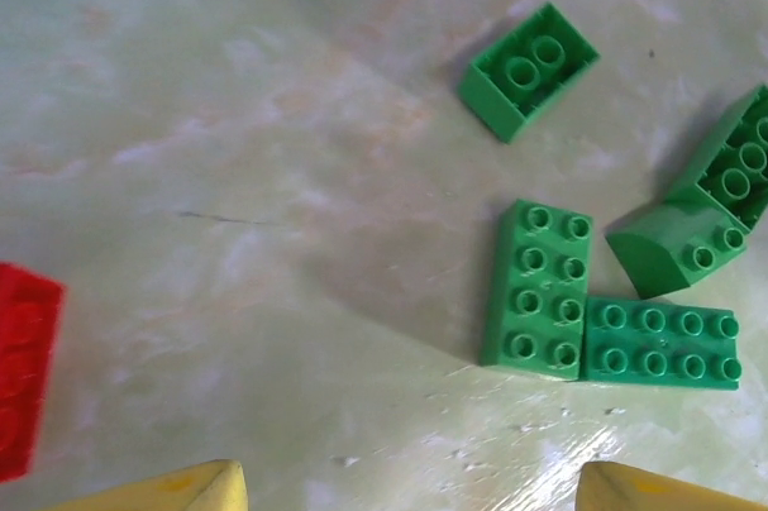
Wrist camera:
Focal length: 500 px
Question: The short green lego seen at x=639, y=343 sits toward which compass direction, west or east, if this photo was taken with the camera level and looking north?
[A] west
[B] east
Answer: B

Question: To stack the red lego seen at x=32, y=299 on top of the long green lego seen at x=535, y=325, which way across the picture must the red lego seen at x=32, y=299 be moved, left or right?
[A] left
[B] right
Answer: B

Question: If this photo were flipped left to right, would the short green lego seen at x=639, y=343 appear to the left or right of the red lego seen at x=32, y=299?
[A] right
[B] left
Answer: B

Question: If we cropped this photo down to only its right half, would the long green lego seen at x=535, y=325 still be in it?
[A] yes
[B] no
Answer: A

